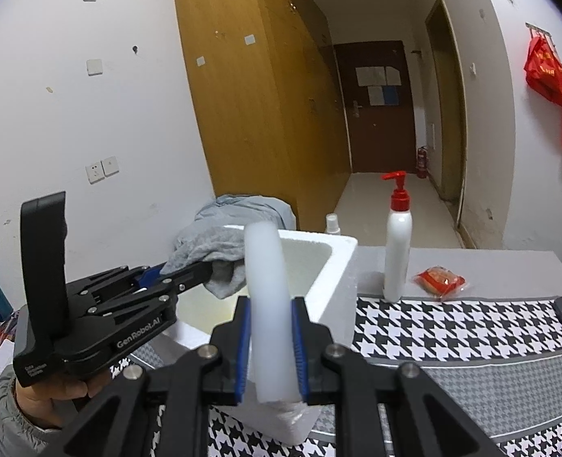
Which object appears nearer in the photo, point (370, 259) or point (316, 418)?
point (316, 418)

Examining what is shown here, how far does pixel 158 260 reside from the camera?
1.258m

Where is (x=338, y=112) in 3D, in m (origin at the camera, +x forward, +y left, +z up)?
(2.916, -0.748, 1.505)

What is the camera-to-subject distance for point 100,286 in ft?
0.535

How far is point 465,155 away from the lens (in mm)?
1540

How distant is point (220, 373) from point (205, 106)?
1.647 metres

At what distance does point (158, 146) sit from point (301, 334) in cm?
140.6

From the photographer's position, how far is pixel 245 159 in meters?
1.503

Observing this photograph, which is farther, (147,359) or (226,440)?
(147,359)

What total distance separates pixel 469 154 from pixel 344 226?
1.302 metres

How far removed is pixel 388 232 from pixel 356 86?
142.72 inches

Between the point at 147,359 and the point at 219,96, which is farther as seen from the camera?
the point at 219,96

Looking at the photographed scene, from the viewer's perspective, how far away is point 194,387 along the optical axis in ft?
0.183

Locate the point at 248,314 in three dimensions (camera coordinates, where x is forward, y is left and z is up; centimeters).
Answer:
(10.5, 1.4, -3.8)

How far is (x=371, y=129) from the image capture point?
3349 millimetres

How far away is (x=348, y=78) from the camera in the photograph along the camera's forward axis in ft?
10.167

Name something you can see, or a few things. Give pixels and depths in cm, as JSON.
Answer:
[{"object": "white foam box", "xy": [334, 275], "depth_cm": 19.8}, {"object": "black-and-white checked table cloth", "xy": [452, 333], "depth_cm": 27.3}, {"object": "red wrapped snack packet", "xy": [440, 282], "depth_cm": 34.2}]

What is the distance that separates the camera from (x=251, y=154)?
1472 millimetres
